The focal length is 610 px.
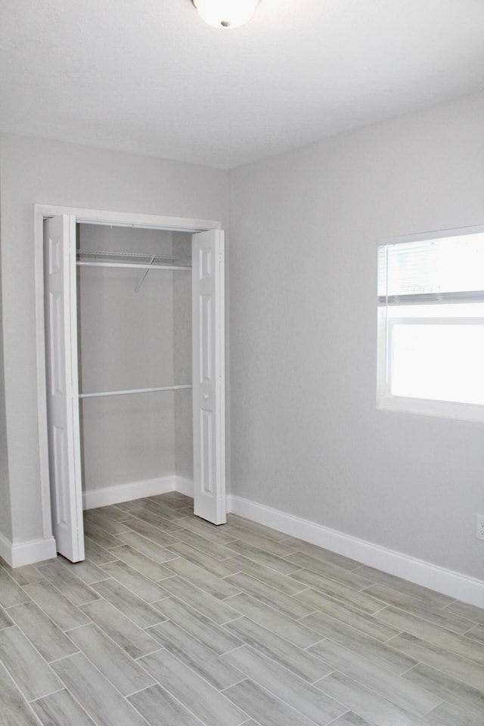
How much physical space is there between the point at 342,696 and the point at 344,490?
1500mm

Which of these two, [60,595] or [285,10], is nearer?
[285,10]

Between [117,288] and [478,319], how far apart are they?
2.78m

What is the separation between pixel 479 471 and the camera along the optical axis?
304cm

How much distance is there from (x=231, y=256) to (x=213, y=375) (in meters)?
0.96

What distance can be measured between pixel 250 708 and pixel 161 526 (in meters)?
2.11

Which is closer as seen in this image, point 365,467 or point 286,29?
point 286,29

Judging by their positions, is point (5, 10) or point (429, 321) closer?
point (5, 10)

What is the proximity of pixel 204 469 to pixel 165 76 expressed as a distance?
8.74 feet

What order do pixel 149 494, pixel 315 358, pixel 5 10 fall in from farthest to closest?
pixel 149 494
pixel 315 358
pixel 5 10

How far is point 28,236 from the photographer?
3.61 metres

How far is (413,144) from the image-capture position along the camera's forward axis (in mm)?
3234

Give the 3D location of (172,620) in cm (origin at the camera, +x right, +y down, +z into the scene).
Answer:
(-34, 126, 297)

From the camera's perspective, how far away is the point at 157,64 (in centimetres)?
260

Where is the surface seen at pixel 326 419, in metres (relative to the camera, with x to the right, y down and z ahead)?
(0.54, 0.36, 3.85)

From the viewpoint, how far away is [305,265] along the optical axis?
3.94m

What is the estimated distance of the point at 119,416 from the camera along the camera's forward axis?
16.0ft

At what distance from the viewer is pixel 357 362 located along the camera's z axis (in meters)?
3.63

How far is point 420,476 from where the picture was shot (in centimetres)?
330

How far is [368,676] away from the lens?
98.0 inches

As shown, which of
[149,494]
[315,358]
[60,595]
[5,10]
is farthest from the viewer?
[149,494]

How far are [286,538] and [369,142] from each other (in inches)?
100

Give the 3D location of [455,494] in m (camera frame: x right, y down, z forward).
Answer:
(1.11, 0.68, 3.15)
